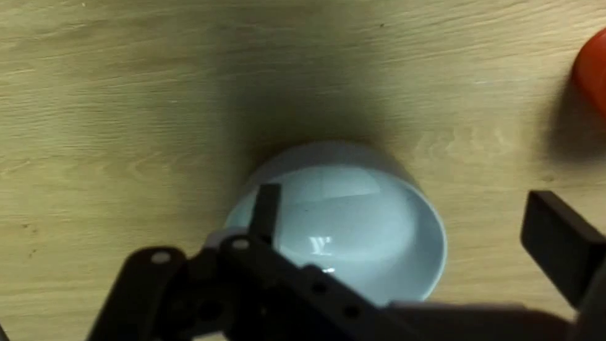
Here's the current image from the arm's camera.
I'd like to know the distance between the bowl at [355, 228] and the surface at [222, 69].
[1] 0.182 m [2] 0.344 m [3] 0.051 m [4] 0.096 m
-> [1]
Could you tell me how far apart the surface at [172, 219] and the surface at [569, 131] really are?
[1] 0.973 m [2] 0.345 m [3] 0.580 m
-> [2]
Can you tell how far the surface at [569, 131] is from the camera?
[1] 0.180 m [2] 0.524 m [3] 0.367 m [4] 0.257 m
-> [3]
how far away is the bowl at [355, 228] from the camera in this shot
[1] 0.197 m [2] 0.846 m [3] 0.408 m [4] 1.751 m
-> [3]
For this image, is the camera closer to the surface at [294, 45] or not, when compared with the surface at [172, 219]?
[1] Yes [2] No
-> [1]
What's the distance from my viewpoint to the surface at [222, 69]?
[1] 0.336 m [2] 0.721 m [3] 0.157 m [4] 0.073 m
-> [1]
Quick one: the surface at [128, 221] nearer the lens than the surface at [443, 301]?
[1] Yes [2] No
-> [1]
